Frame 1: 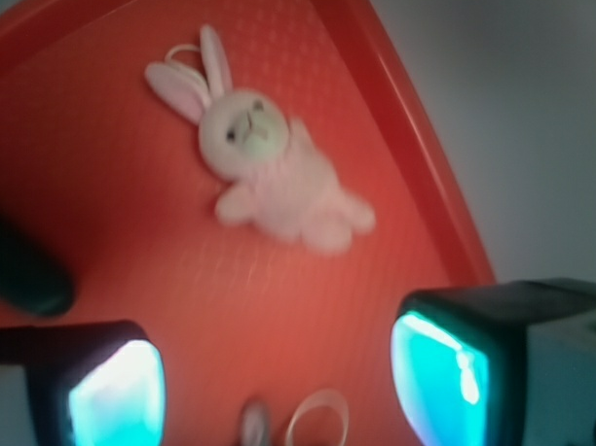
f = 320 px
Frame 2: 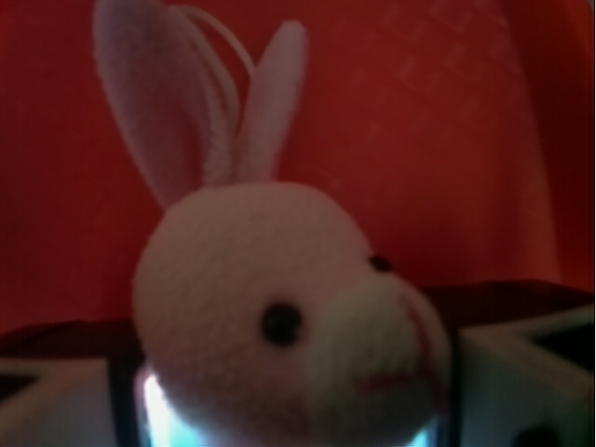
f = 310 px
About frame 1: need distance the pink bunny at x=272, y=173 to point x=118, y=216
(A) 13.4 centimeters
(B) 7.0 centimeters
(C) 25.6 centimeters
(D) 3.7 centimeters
B
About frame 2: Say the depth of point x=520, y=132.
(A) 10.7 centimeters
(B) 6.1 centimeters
B
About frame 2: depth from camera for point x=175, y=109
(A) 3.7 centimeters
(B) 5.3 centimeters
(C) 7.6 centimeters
B
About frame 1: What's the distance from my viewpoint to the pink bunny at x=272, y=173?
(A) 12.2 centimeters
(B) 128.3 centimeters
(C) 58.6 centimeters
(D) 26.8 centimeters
A
